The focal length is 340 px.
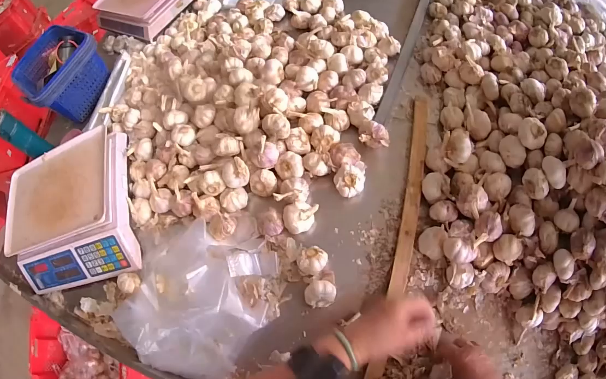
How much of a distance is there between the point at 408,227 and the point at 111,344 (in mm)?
601

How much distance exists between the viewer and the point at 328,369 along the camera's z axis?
1.070 ft

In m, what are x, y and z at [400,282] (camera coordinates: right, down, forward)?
(0.162, 0.150, 0.518)

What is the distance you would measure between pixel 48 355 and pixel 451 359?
1.60 metres

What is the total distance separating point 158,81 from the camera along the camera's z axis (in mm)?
738

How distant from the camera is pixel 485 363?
1.214ft

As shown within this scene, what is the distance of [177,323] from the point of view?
1.595ft

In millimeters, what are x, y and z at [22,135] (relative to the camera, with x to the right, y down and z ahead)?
(-700, -143, 618)

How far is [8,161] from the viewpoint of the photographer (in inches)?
38.14

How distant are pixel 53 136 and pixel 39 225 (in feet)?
1.43

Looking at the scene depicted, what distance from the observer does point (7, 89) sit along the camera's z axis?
0.88 metres

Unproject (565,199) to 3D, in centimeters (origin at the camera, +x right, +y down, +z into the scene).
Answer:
(44.8, 1.4, 43.5)

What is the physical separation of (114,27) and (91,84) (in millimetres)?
262

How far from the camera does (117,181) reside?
1.963 ft

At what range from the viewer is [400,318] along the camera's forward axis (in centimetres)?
38.7

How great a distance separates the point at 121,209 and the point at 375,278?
485mm

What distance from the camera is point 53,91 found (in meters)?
0.63

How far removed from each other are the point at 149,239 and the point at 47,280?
0.927ft
